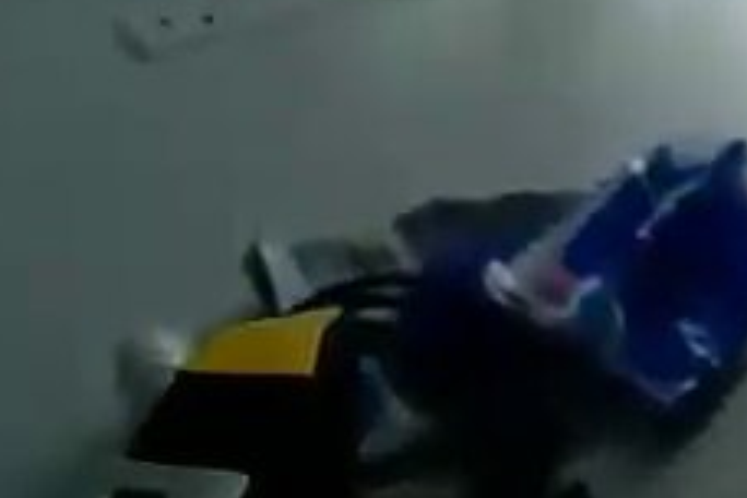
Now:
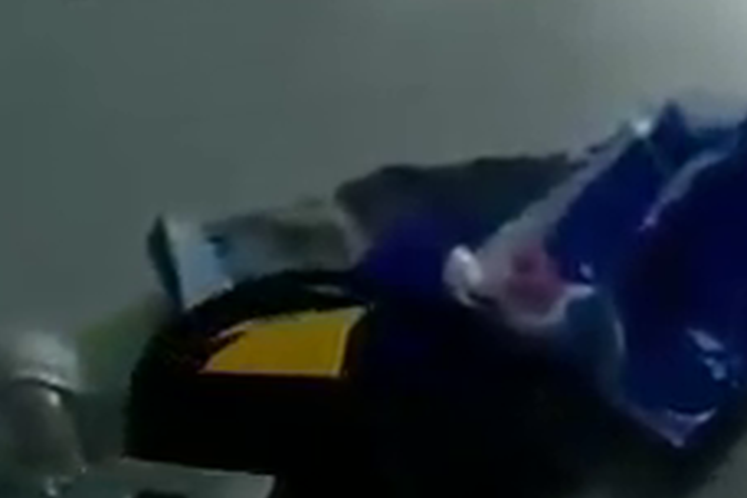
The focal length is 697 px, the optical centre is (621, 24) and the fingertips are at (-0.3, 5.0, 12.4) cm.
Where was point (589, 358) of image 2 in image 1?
[597, 338]
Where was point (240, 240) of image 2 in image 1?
[316, 259]
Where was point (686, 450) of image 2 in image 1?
[674, 411]
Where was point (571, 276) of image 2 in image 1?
[582, 278]
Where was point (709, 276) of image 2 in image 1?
[692, 279]
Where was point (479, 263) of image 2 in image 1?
[511, 271]
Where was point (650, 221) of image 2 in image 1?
[642, 234]
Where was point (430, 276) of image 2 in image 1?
[473, 282]
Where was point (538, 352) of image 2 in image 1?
[557, 339]
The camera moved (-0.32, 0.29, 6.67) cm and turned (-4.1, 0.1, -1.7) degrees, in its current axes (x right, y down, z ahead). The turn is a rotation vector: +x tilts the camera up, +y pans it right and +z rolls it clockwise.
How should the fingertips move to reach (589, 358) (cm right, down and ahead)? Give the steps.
Match in image 1: (597, 338)
Lens distortion: large, but it has little effect on this depth
With the camera's turn undone = (597, 338) rotated by (4.1, -0.1, 1.7) degrees = (588, 279)
Disparity in y = 279 − 358 = -79 px
Pixels from centre = 279 − 24 = 255 px
Depth = (focal length × move down − pixels from centre × move ahead) / disparity = (697 × 0.29 − 255 × 6.67) / (-79) = (202.13 − 1700.85) / (-79) = -1498.72 / (-79) = 19.0 cm
Right of the camera ≈ -0.9 cm
Down from the camera ≈ 9.9 cm
From the fingertips = (right, down, depth) − fingertips = (-0.9, 9.9, 19.0) − (-0.3, 5.0, 12.4) = (-0.6, 4.9, 6.6) cm
Would closing now pinch that exact spot? no
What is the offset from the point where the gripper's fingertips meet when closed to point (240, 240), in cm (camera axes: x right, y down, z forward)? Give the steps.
Match in image 1: (316, 259)
Lens distortion: too large to triangulate
Estimated depth ≈ 20.5 cm
Right of the camera ≈ -13.1 cm
Down from the camera ≈ 7.4 cm
From the fingertips = (right, down, depth) − fingertips = (-13.1, 7.4, 20.5) − (-0.3, 5.0, 12.4) = (-12.8, 2.4, 8.1) cm
Would closing now pinch that exact spot? no
